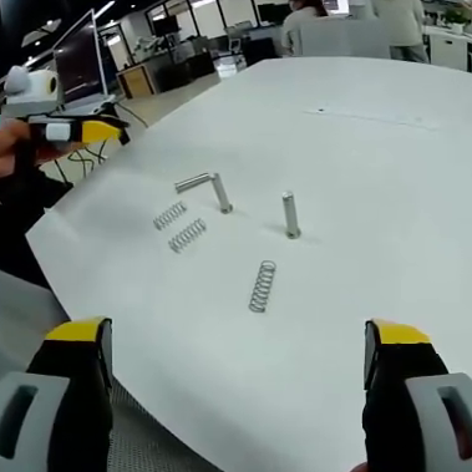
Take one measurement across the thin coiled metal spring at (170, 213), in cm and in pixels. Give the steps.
Real span ≈ 5.4 cm
Edge pixels: (155, 226), (184, 204)
Span in pixels = √((184 − 155)² + (226 − 204)²) = 36 px
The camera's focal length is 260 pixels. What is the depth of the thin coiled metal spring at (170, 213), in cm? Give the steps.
Depth = focal length × real span / span in pixels = 260 × 5.4 / 36 = 39.0 cm
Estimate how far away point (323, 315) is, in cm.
21.4
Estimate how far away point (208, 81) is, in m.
4.344
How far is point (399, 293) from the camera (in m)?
0.203
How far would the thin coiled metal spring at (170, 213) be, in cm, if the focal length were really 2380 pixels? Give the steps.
Depth = focal length × real span / span in pixels = 2380 × 5.4 / 36 = 357.0 cm
